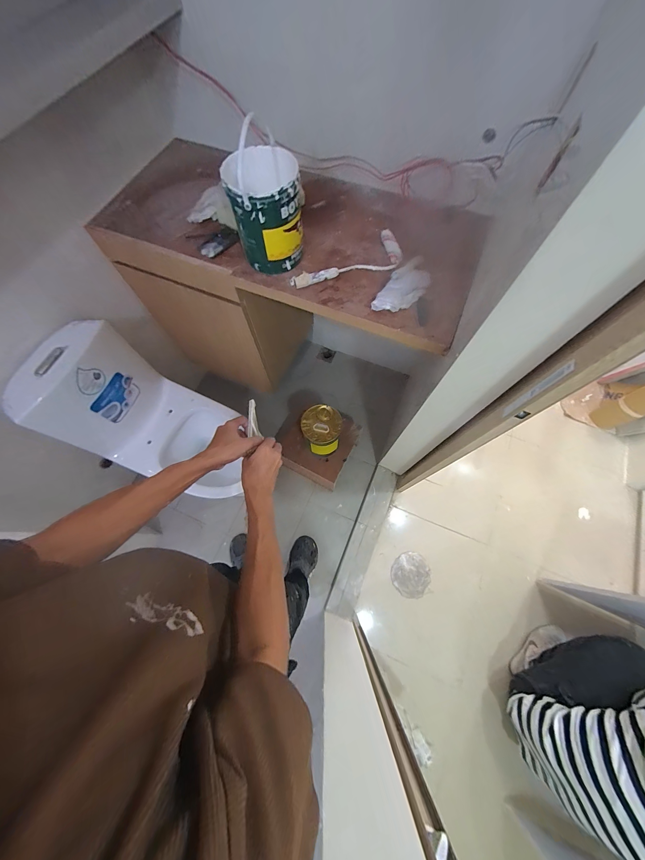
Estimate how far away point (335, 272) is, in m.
0.749
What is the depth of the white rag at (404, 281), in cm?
72.0
